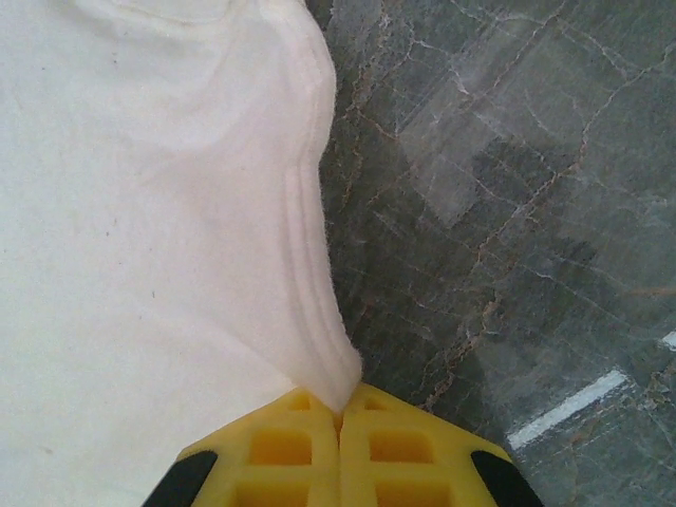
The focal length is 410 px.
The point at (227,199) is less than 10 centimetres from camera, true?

No

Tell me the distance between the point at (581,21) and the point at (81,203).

About 21.8 centimetres, straight-line.

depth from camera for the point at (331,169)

The point at (331,169) sits about 15.5 centimetres away.

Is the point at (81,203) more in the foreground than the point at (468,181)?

No

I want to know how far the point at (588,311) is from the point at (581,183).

That's roughly 4.0 centimetres.

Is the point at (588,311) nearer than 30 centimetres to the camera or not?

Yes

